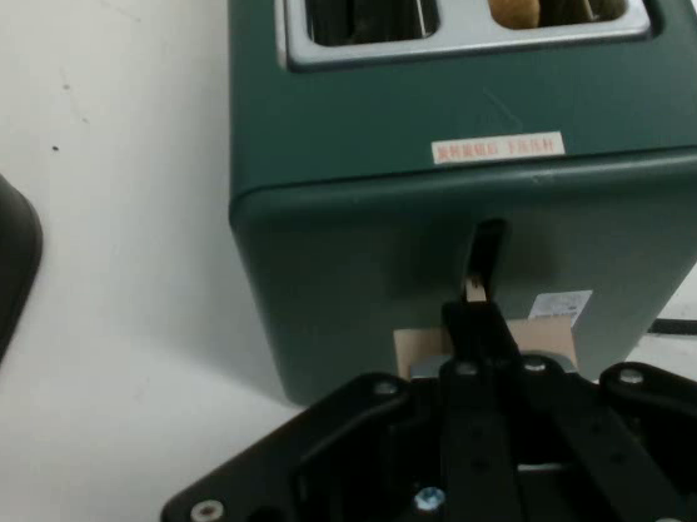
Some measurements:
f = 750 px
Input: Please determine how far apart the toaster near x=449, y=193 and point x=557, y=199 are. [mm]
Output: Roughly 26 millimeters.
